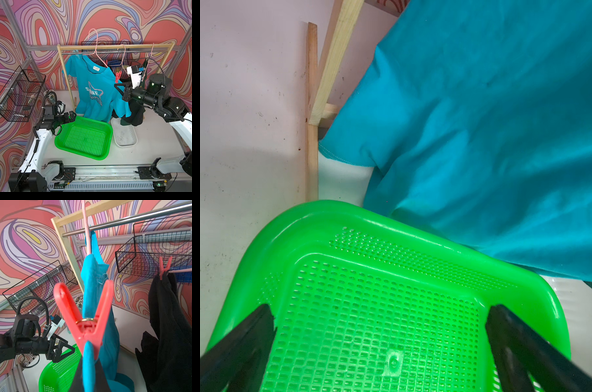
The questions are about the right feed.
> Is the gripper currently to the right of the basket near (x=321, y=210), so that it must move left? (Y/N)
Y.
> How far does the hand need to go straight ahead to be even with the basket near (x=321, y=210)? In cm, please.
Along the gripper's pointing direction, the basket near (x=321, y=210) lies ahead of the fingertips by 9.3 cm.
